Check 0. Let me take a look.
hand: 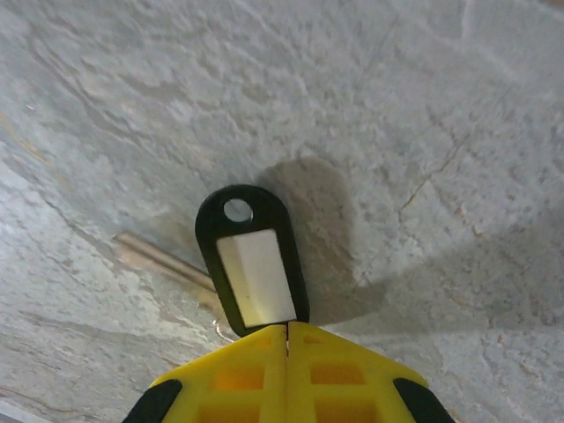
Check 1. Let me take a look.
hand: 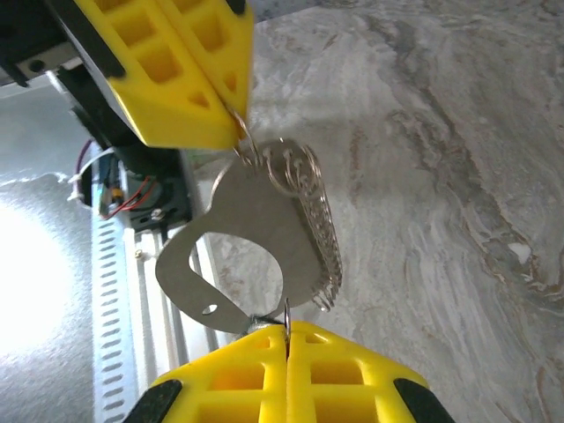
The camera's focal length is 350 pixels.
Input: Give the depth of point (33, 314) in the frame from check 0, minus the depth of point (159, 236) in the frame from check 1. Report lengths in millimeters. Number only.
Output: -284
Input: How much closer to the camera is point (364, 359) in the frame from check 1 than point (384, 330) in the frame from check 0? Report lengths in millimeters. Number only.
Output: 25
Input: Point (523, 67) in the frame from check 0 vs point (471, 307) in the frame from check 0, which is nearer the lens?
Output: point (523, 67) in the frame from check 0
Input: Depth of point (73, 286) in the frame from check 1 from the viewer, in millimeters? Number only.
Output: 368
